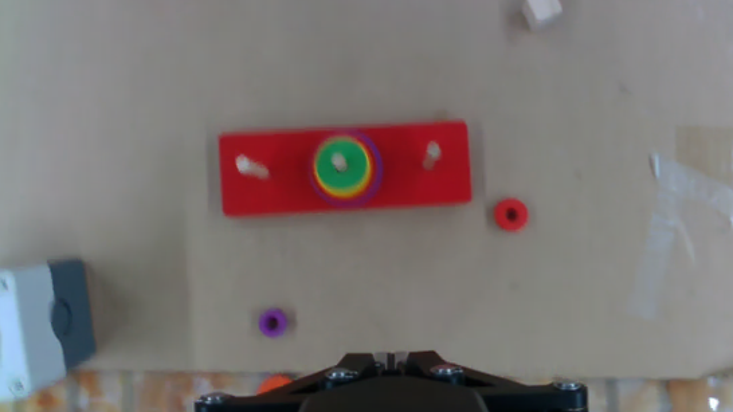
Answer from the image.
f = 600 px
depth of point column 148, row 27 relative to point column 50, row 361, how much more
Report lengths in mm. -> Approximately 60 mm
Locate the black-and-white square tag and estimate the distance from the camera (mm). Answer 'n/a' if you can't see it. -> n/a
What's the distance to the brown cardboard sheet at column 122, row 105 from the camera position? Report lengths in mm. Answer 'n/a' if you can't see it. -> Approximately 454 mm
